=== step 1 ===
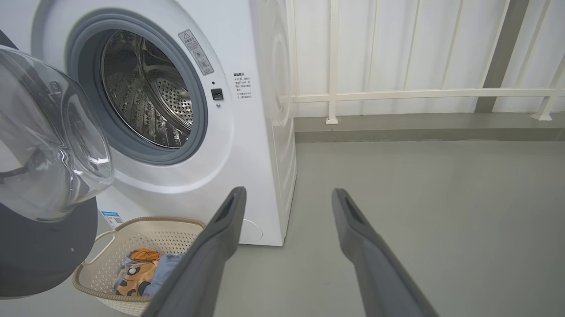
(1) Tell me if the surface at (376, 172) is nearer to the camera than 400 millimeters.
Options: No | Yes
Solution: No
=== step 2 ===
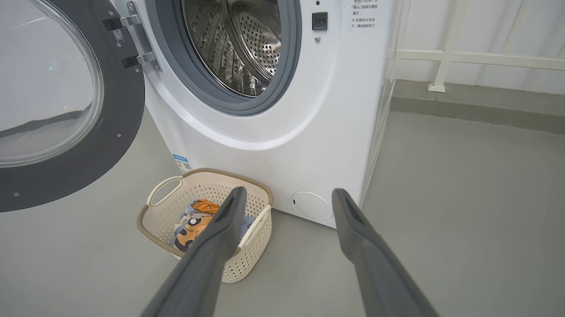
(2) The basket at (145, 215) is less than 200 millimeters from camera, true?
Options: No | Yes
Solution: No
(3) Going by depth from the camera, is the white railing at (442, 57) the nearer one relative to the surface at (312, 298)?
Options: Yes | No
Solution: No
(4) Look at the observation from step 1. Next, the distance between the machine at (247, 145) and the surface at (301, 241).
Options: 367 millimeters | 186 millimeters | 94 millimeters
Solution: 367 millimeters
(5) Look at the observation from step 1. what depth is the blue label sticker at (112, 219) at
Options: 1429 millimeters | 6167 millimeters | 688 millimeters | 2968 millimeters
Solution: 688 millimeters
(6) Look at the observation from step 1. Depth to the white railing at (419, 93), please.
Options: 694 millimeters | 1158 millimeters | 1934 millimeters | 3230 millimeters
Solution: 1158 millimeters
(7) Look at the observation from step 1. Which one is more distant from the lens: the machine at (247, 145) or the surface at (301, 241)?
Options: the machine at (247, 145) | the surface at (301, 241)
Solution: the surface at (301, 241)
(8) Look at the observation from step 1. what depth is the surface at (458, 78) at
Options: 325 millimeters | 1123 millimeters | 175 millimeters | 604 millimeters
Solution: 1123 millimeters
